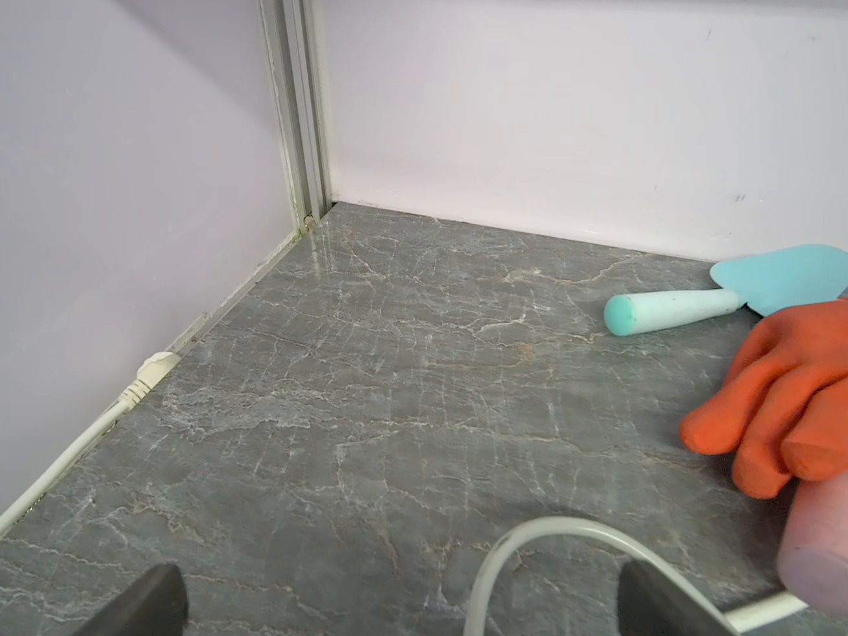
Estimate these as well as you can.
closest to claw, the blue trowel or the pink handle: the pink handle
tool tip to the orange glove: 0.245 m
